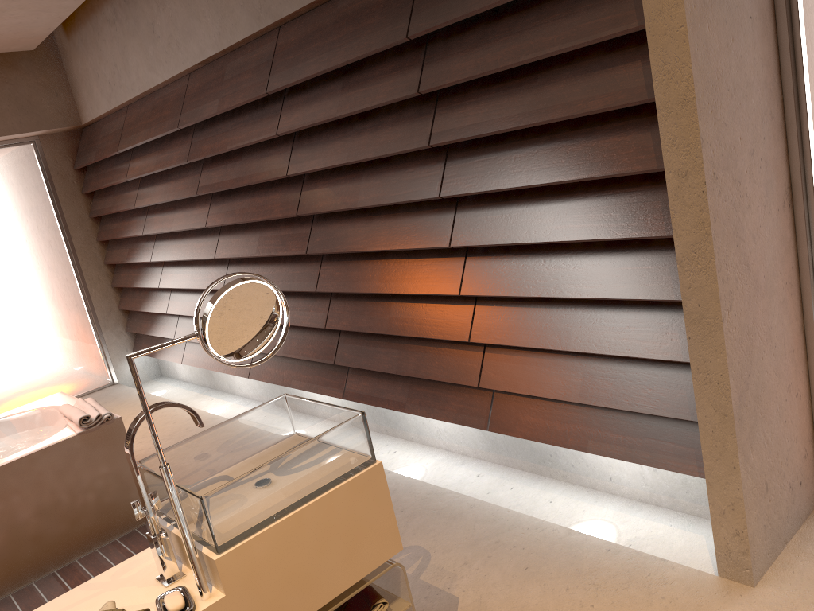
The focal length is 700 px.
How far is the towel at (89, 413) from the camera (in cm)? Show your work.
Endpoints: (68, 426), (106, 409)
True span: about 18.1 cm
Span in pixels = sqrt((106 - 68)^2 + (426 - 409)^2) = 42 px
Distance from the camera = focal length * true span / span in pixels = 700 * 18.1 / 42 = 301.7 cm
